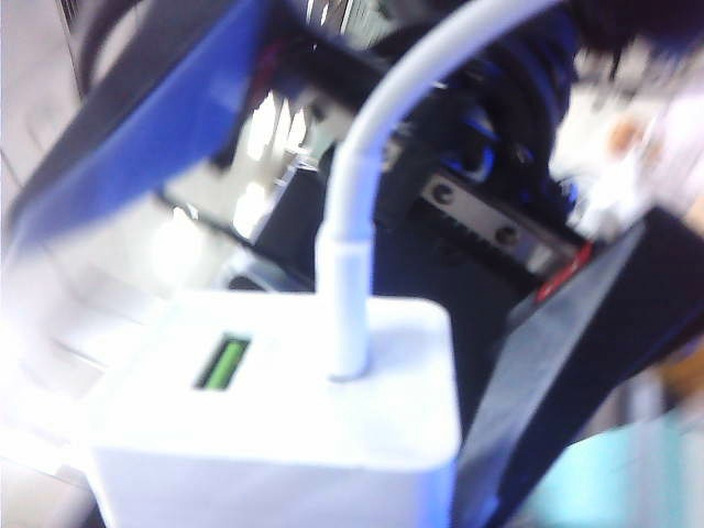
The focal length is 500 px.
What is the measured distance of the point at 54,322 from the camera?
273.4 centimetres

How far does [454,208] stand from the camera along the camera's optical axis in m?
0.157

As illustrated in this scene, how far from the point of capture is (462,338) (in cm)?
47.9

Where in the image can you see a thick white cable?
(359, 231)

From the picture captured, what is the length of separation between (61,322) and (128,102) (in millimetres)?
3137

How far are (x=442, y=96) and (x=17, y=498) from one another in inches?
125.73

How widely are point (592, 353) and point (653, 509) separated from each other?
0.391m

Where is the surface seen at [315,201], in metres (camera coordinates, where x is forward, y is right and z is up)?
(0.505, -0.047, 0.064)

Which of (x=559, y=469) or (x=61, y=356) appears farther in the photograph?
(x=61, y=356)

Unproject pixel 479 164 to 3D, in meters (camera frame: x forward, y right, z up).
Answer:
(0.153, 0.036, 0.031)

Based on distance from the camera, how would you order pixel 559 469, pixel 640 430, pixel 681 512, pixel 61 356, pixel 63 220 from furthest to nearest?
pixel 61 356, pixel 559 469, pixel 640 430, pixel 681 512, pixel 63 220

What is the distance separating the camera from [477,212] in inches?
6.07

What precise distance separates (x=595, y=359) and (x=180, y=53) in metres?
0.106

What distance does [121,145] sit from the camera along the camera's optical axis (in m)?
0.098

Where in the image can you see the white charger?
(275, 429)

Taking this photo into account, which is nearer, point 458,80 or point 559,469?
point 458,80

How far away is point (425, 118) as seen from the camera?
0.463 ft

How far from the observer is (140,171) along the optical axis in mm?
104

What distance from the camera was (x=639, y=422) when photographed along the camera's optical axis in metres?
0.456
